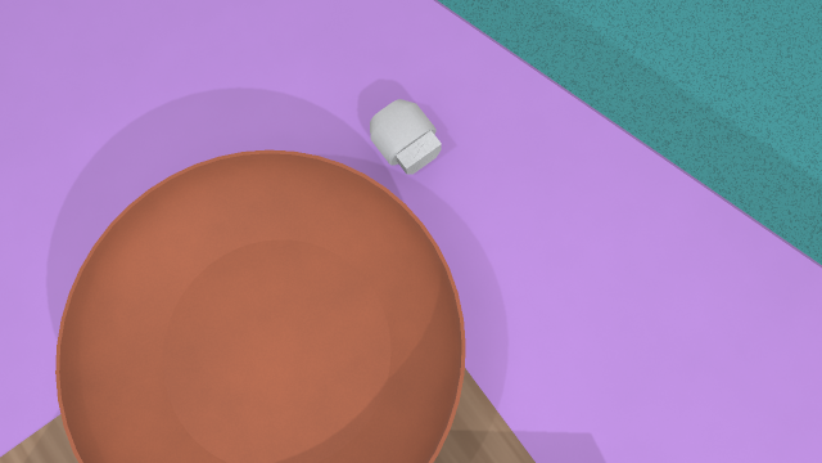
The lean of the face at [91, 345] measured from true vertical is 38°.
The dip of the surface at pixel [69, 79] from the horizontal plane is 0°.
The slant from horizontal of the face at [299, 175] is 56°.
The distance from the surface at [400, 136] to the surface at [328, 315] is 3in.
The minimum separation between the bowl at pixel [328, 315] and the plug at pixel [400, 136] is 1in.
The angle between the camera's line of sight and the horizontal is 77°.
